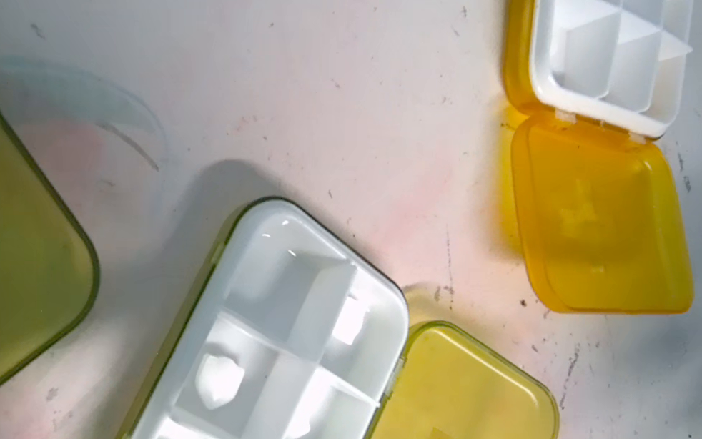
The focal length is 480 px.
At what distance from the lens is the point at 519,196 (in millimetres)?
193

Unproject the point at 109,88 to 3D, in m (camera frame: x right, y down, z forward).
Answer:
(-0.062, -0.031, 0.118)

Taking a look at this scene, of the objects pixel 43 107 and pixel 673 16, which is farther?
pixel 673 16

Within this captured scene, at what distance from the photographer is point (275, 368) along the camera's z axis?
13.8cm

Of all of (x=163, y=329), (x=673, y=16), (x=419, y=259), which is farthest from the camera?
(x=673, y=16)

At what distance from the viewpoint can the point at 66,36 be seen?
11.3 cm

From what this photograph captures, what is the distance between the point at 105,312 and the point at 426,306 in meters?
0.11

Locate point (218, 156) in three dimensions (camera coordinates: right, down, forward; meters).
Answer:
(-0.038, -0.016, 0.135)

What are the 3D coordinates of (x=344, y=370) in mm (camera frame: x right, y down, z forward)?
(-3, 44, 145)

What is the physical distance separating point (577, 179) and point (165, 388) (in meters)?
0.18

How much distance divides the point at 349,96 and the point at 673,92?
156 millimetres

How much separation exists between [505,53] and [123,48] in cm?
14.3

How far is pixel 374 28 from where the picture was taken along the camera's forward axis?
0.17 meters

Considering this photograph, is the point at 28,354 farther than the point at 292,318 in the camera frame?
No

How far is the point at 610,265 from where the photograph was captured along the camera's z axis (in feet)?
0.71

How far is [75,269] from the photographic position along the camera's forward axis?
0.11m

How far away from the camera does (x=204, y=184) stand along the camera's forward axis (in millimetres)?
132

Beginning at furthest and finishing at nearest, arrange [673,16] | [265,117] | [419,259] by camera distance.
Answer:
[673,16], [419,259], [265,117]

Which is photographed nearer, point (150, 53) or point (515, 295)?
point (150, 53)

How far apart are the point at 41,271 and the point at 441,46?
5.84 inches

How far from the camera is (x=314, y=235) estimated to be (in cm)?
14.5

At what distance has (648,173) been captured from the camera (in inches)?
9.46

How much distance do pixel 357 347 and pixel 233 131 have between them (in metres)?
0.07
